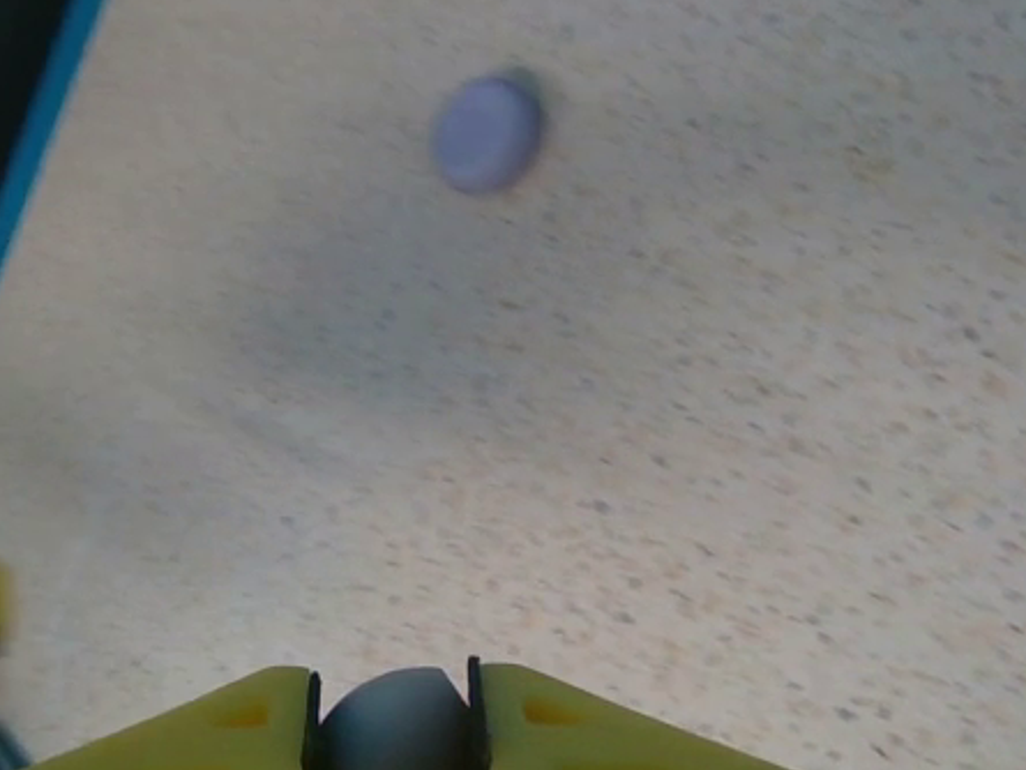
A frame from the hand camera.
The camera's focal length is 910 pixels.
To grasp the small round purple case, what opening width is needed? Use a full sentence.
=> From the image, the width of the small round purple case is estimated at 2.0 in.
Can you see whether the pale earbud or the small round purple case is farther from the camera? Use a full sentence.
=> Between the pale earbud and the small round purple case, the greater distance from the camera belongs to the small round purple case.
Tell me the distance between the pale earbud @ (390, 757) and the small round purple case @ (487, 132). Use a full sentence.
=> From the pale earbud to the small round purple case it is 12.6 in.
